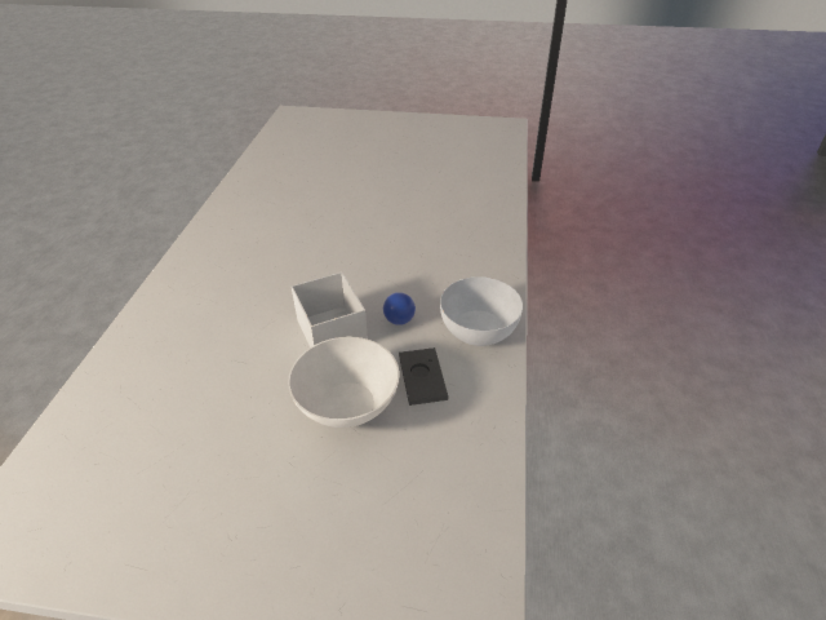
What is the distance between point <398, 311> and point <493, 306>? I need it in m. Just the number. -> 0.176
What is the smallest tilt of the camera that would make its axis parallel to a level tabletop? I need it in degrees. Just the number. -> 42
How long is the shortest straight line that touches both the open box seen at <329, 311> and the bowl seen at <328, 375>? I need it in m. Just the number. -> 0.028
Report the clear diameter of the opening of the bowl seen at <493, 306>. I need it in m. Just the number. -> 0.135
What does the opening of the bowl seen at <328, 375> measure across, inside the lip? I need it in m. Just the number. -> 0.156
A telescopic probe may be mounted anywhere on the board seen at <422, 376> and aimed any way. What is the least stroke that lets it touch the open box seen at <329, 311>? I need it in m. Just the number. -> 0.060
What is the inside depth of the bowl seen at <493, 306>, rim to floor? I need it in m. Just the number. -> 0.057
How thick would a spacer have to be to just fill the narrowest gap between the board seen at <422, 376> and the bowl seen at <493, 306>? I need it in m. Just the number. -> 0.037
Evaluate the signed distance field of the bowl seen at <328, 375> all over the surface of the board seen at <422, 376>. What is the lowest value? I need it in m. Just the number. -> 0.035
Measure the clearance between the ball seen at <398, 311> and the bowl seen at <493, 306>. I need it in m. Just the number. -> 0.047
